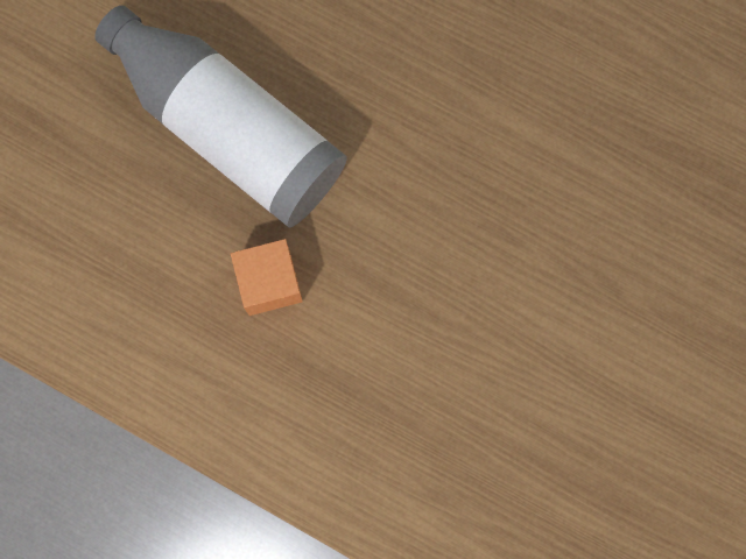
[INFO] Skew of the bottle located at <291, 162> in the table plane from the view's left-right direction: 40°
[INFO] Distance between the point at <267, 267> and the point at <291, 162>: 2.7in
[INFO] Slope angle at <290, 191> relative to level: 31°
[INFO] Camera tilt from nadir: 10°
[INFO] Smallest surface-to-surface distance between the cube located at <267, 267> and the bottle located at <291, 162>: 0.4in
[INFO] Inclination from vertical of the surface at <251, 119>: 82°
